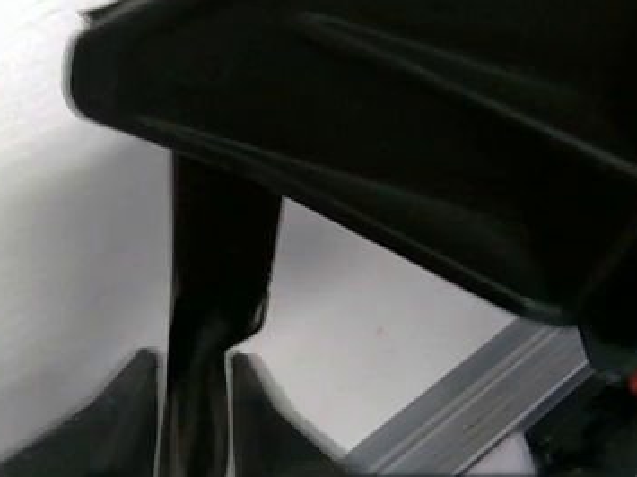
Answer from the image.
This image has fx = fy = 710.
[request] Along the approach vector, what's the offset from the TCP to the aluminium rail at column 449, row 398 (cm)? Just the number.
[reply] 8.7
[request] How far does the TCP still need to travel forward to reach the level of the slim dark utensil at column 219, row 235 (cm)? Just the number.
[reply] 0.6
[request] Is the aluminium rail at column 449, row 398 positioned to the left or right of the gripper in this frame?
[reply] right
